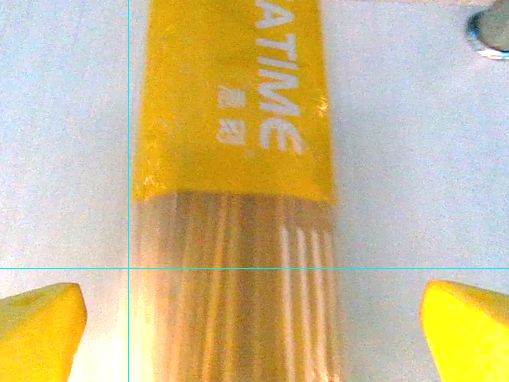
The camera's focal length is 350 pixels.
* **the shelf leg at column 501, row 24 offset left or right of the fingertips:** Right: 11.8 centimetres.
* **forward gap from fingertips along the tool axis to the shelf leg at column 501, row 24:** 11.0 centimetres.
